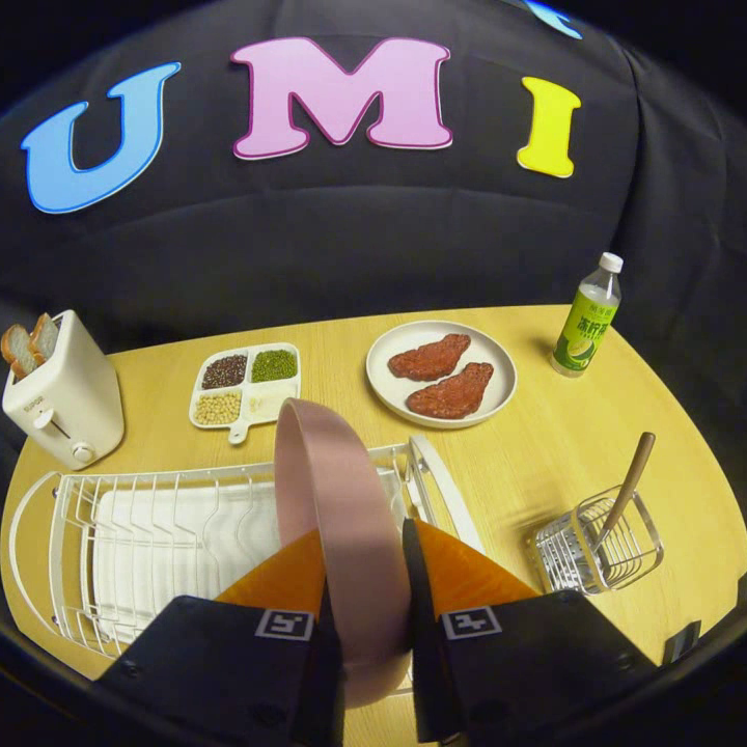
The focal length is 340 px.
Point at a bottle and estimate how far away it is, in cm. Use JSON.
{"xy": [598, 299], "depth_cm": 34.7}
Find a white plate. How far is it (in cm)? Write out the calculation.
Position in the image: (404, 338)
Opposite edges: (367, 374), (516, 374)
Size in the image = 516 - 367 = 149 px
Real size ~ 19.6 cm
Distance = focal length * real size / size in the image = 340 * 19.6 / 149 = 44.7 cm
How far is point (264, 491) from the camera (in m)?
0.326
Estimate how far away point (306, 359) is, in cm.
47.9
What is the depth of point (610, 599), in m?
0.219
